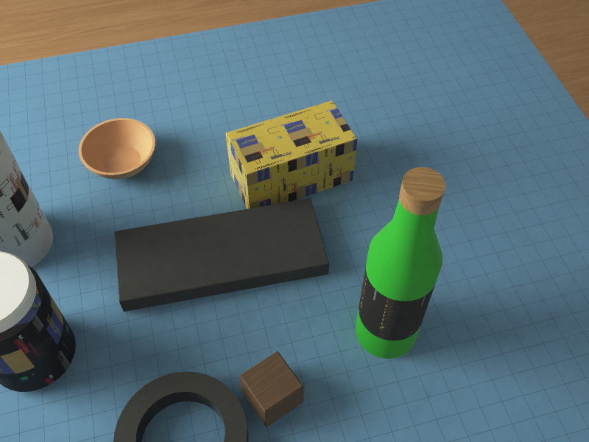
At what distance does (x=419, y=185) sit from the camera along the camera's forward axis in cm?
46.1

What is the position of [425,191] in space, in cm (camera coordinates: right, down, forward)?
(9.0, -2.0, 45.8)

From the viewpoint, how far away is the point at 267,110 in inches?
32.39

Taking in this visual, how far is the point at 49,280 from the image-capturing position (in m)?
0.683

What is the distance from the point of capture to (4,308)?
521 mm

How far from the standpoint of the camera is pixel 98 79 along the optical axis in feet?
2.802

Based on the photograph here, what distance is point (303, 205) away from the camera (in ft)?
2.333

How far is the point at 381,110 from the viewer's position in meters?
0.824

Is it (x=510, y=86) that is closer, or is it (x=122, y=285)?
(x=122, y=285)

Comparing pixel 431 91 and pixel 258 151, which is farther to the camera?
pixel 431 91

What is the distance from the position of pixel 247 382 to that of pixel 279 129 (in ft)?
0.898

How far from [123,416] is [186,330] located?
0.106 metres

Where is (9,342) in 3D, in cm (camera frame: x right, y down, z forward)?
(-22.9, 9.8, 53.4)

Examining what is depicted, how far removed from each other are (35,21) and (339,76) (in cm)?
133.7

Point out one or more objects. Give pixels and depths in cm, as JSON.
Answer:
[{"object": "bowl", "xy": [117, 148], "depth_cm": 78.1}, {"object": "bottle", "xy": [402, 269], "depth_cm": 51.2}]

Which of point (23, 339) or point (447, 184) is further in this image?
point (447, 184)

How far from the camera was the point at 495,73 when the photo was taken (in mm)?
863

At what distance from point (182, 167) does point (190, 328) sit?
0.207 meters
